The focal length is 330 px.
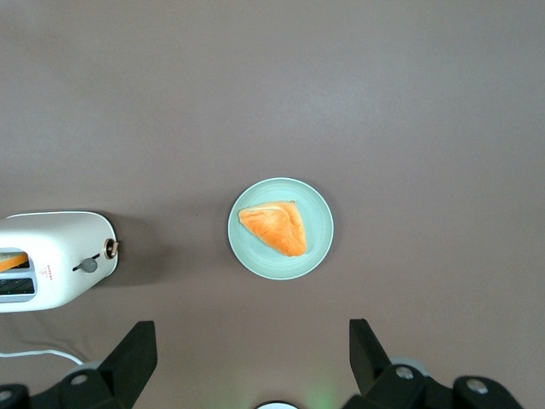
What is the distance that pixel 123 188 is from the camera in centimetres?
63.7

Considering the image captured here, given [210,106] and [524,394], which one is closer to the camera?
[210,106]

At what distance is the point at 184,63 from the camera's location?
0.596 meters

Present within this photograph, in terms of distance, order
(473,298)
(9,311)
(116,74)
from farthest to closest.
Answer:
(473,298) → (116,74) → (9,311)

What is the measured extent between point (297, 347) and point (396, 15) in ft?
2.203

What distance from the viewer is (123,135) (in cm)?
61.9

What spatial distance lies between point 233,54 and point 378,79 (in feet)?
0.880

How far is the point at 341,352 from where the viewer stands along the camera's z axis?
0.696 metres

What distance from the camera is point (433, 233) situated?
2.129ft

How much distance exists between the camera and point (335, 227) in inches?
25.50

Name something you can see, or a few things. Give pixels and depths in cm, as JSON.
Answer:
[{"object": "toaster", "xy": [60, 260], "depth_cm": 49.4}]

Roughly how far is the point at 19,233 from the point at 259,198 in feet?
1.270

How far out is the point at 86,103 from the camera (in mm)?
610

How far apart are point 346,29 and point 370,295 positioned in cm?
51.3

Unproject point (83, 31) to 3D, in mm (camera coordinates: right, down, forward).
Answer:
(-348, -314, 588)

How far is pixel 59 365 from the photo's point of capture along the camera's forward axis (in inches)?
27.87

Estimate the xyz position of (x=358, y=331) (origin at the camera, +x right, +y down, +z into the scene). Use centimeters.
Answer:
(3.1, 4.8, 12.4)

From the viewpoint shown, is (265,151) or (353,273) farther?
(353,273)
